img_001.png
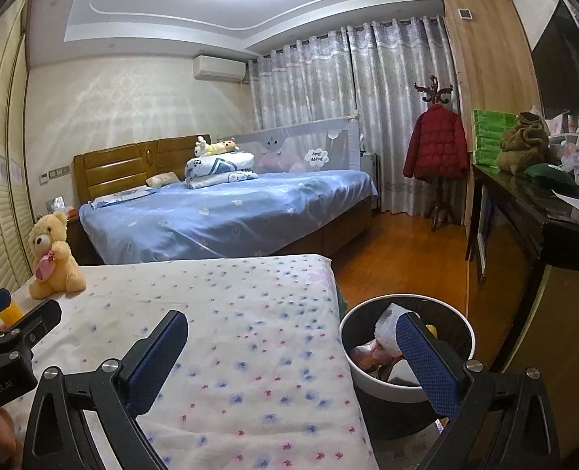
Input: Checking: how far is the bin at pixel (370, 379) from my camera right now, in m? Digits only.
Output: 0.23
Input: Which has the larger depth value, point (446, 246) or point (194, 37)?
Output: point (194, 37)
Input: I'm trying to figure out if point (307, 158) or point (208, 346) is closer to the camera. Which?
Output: point (208, 346)
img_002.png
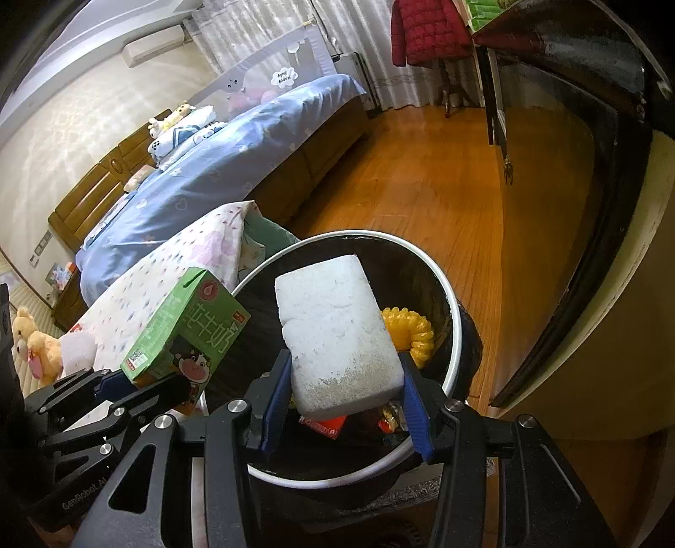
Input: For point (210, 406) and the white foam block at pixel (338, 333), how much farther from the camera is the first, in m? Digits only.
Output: 0.05
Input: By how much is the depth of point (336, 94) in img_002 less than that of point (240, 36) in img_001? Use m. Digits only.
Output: 1.39
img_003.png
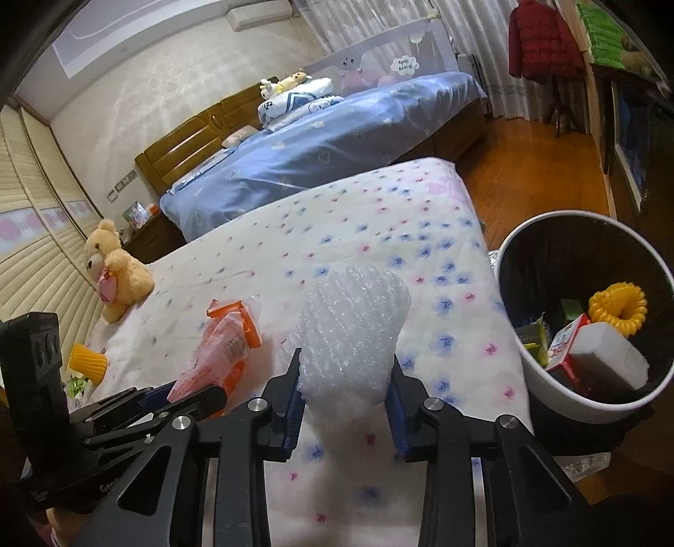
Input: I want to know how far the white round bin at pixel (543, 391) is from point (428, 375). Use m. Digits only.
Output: 0.08
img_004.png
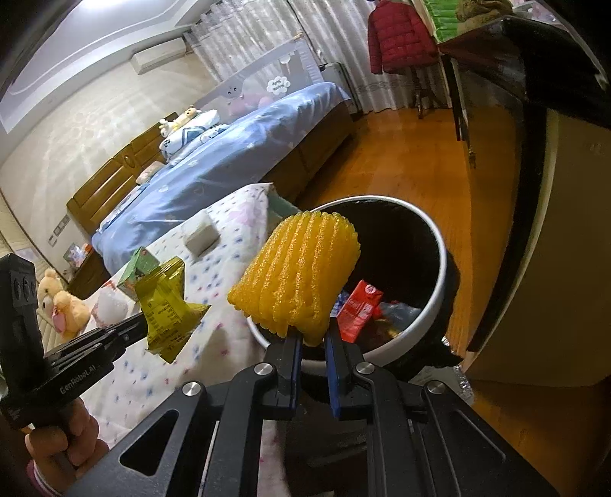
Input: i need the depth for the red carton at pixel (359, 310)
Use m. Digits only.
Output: 0.25
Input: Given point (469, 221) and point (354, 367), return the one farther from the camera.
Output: point (469, 221)
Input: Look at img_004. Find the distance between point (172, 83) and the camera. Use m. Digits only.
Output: 2.04
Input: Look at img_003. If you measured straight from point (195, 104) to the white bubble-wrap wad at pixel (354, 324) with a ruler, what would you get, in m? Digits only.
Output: 2.90
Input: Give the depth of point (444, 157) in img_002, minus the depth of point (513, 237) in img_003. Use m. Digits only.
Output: 0.94
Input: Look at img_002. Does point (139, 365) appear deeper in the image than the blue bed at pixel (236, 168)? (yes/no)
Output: No
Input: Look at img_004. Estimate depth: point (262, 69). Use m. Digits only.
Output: 1.49
